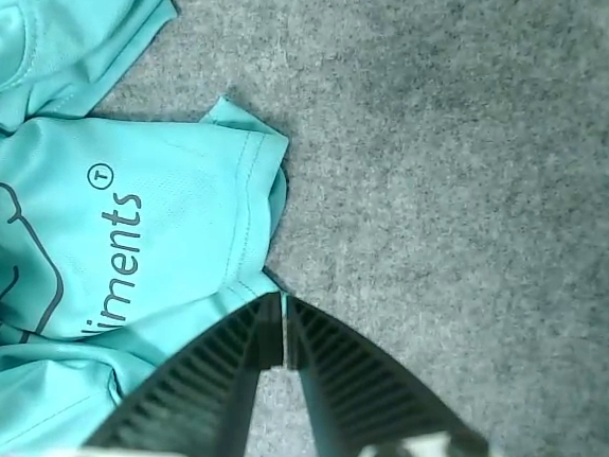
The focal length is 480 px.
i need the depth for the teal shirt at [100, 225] The teal shirt at [100, 225] is at a depth of 0.220 metres.
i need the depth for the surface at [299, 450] The surface at [299, 450] is at a depth of 0.256 metres.
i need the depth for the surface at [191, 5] The surface at [191, 5] is at a depth of 0.209 metres.
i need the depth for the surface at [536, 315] The surface at [536, 315] is at a depth of 0.230 metres.
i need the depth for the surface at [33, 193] The surface at [33, 193] is at a depth of 0.217 metres.
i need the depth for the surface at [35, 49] The surface at [35, 49] is at a depth of 0.184 metres.
